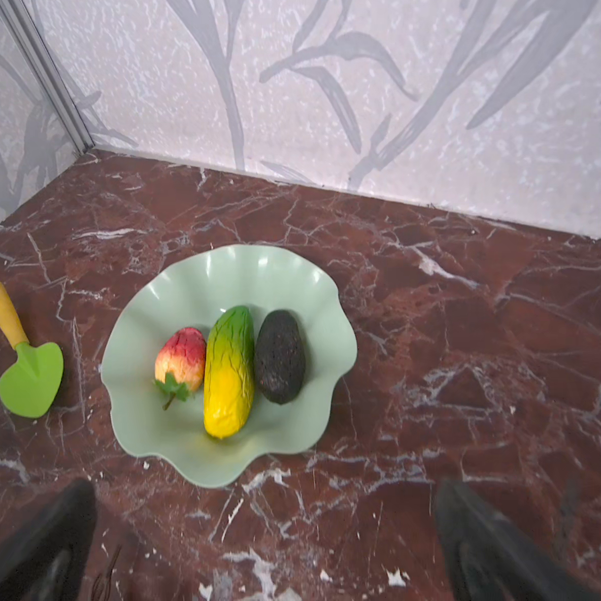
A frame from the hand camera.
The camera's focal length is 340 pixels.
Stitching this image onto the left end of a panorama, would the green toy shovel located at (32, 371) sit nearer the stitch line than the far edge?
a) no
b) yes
a)
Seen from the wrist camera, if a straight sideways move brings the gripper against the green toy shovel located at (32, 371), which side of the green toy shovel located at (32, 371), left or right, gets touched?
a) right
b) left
a)
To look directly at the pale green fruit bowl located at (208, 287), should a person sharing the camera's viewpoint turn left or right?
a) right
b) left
b)
